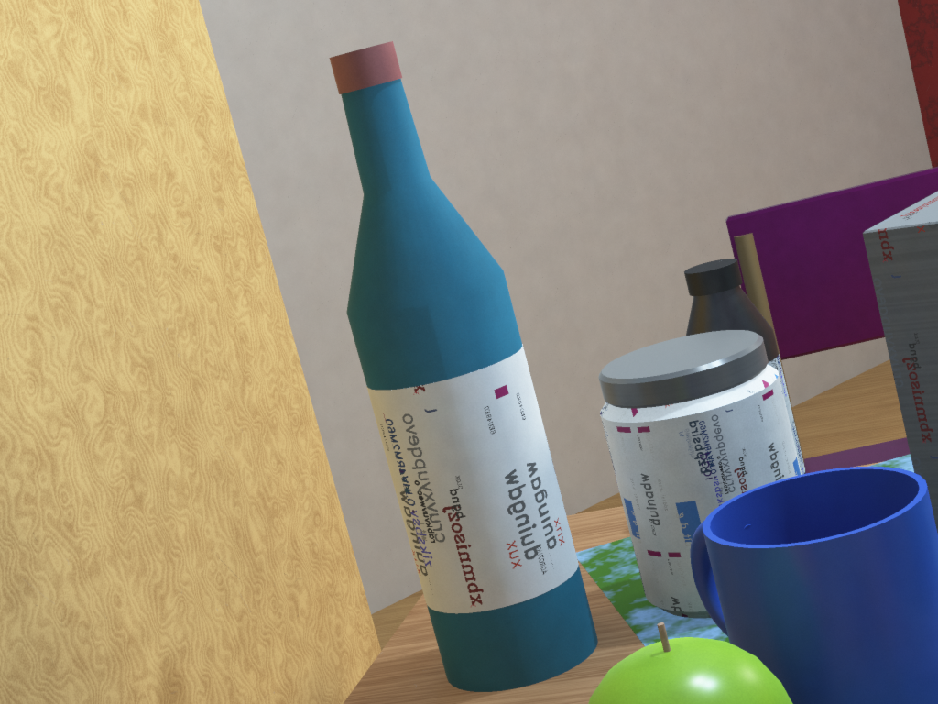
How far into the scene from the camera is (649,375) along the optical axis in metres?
0.79

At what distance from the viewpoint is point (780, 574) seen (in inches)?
24.64

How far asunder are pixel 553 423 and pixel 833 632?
356.3cm

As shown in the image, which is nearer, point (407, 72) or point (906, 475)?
point (906, 475)

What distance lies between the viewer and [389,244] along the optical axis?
76.0 cm

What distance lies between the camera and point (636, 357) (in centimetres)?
83.5

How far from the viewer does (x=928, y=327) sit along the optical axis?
0.74m

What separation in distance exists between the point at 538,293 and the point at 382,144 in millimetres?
3404

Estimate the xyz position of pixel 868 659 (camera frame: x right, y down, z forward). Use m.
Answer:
(0.148, 0.114, 0.625)

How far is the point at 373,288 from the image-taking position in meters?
0.76

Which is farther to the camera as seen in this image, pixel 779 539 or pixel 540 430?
pixel 540 430

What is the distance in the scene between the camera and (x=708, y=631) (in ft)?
2.60

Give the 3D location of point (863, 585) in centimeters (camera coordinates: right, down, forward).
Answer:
(14.5, 8.6, 62.1)

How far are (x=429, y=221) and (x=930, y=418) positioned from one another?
242 millimetres

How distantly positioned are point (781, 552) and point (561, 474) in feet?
11.77

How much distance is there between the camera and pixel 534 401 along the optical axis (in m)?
0.79

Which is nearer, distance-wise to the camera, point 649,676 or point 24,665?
point 649,676
